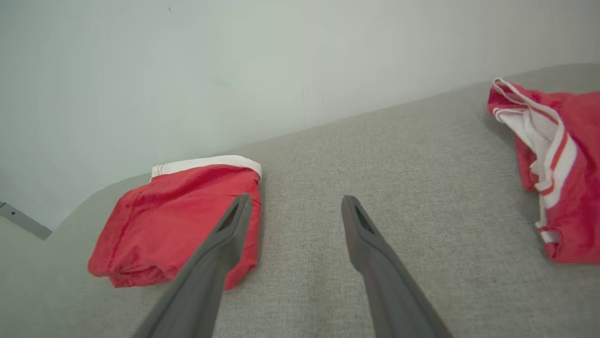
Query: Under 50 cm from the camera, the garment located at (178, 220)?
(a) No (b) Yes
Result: b
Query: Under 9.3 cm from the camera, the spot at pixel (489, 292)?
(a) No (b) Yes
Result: a
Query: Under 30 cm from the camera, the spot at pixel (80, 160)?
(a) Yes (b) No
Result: b
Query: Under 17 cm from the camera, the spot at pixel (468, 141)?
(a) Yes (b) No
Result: b
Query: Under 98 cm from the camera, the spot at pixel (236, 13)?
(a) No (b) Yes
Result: b
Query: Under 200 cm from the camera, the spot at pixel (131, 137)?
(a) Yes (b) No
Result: a
